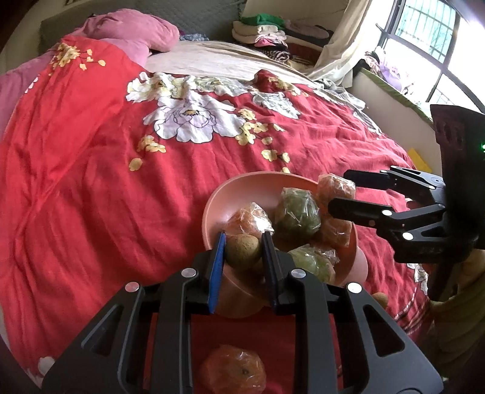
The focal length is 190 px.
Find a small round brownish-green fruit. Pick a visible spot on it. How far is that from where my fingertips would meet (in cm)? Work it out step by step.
Where the fingertips would meet: at (242, 242), depth ≈ 13.1 cm
Small round brownish-green fruit: at (242, 250), depth ≈ 10.8 cm
Ahead = object depth - fingertip depth = 10.8 - 13.1 = -2.3 cm
Right of the fingertips ≈ 0.1 cm
Down from the fingertips ≈ -0.1 cm
Straight-line distance = √(ahead² + right² + down²) = √((-2.3)² + 0.1² + (-0.1)²) = 2.3 cm
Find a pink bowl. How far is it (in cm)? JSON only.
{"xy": [209, 209], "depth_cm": 14.9}
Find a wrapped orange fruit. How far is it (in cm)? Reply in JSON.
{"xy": [335, 188], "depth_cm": 14.8}
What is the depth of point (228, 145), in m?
0.225
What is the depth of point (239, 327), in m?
0.107
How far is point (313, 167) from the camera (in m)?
0.237
